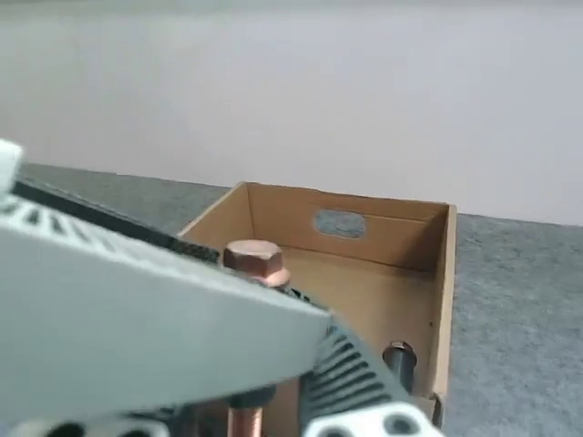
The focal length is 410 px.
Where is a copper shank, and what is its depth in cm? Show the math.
Location: (243, 423)
Edge pixels: (228, 421), (261, 421)
Span in pixels = 261 - 228 = 33 px
Actual span ~ 1.0 cm
Distance from the camera = focal length * actual span / span in pixels = 410 * 1.0 / 33 = 12.4 cm
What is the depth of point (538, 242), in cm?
39.9
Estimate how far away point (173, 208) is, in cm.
50.8
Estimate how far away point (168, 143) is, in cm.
54.5
